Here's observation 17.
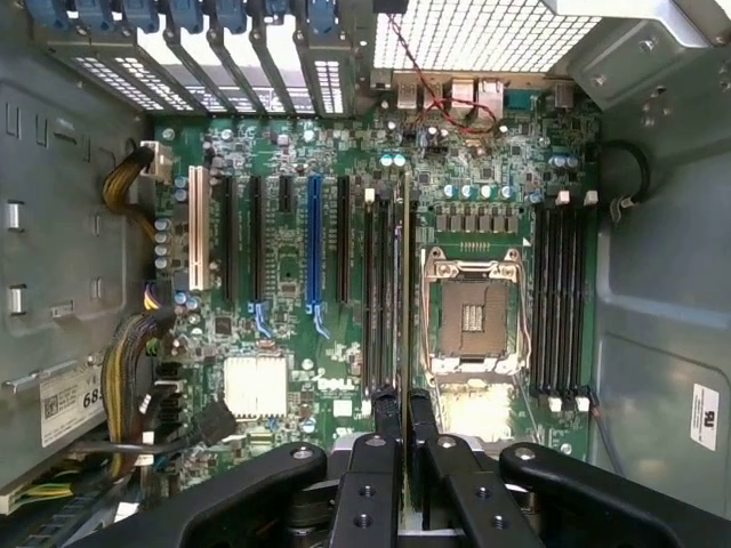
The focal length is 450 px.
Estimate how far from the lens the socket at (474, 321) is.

0.330 metres.

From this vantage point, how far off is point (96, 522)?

0.272 metres.

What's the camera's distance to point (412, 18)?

0.207 metres.

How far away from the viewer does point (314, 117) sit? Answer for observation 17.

0.322 metres.

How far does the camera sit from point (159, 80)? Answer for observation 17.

0.256 metres.

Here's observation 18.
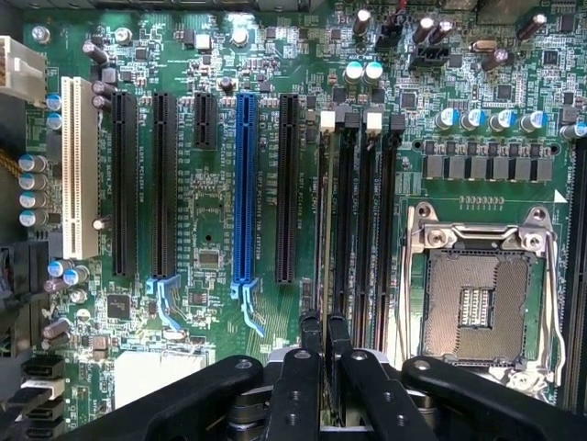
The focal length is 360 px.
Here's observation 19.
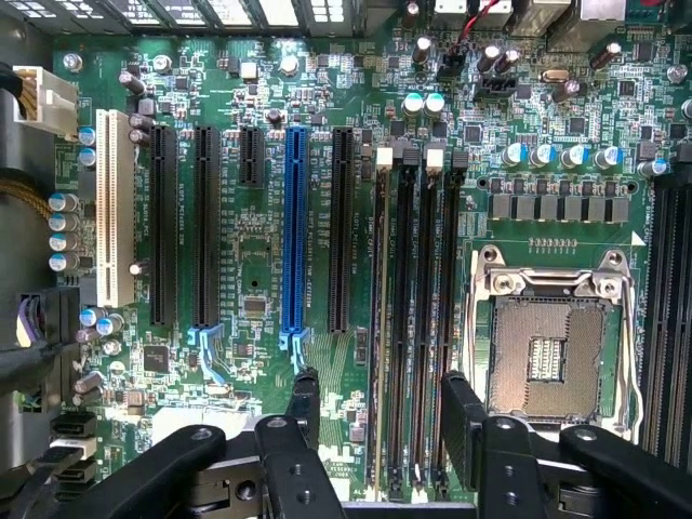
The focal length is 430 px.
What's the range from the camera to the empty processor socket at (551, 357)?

0.194 metres.

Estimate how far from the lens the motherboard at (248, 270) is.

0.198 metres.

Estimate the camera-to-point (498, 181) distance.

0.190 metres.

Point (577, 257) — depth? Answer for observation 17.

0.327 metres.

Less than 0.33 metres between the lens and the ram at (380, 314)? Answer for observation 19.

Yep.

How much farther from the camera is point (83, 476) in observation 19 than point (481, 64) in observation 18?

0.026 metres.

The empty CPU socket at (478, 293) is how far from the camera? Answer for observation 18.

0.179 metres.

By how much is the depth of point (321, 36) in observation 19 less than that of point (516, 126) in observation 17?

0.135 metres.

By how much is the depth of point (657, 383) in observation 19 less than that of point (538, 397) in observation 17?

0.128 metres.

